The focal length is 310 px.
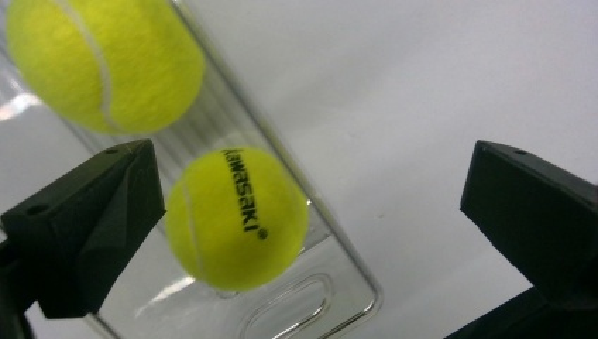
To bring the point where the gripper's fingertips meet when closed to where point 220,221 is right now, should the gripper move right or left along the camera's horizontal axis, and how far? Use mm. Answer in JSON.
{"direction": "left", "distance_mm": 35}

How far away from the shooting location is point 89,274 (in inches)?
2.36

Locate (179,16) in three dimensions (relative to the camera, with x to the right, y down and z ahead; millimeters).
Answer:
(-61, -79, 157)

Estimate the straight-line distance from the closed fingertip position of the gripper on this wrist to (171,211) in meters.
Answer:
0.064

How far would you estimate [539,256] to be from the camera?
0.070 m

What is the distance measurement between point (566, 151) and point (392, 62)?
13.0cm

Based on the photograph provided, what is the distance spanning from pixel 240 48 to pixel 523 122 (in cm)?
17.5

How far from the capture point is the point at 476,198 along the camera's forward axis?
0.285 ft

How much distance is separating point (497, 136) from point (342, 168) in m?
0.099

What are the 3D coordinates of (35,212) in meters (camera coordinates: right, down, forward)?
(-0.046, 0.008, 0.053)

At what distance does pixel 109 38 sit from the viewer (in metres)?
0.101

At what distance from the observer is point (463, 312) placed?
0.721 feet

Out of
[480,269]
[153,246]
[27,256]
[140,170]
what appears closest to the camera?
[27,256]

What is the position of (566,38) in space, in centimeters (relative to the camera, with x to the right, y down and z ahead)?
(15.5, -7.6, 17.6)

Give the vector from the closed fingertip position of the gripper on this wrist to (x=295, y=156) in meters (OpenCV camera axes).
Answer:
(-0.007, -0.003, 0.073)

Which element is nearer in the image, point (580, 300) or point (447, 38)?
point (580, 300)

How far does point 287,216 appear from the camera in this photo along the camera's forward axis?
126 mm

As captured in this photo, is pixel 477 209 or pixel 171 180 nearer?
pixel 477 209

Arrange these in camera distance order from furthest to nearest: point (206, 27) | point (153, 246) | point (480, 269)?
point (480, 269) → point (153, 246) → point (206, 27)

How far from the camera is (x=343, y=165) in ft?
0.606

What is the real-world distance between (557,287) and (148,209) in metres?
0.099

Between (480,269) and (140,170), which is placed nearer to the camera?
(140,170)

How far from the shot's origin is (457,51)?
0.173m

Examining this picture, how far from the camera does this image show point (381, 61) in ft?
0.561

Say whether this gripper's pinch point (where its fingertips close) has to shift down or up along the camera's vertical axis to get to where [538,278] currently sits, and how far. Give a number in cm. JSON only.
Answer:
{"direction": "down", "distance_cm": 3.0}

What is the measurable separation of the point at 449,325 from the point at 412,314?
0.102 ft

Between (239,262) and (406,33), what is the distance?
14.7 cm
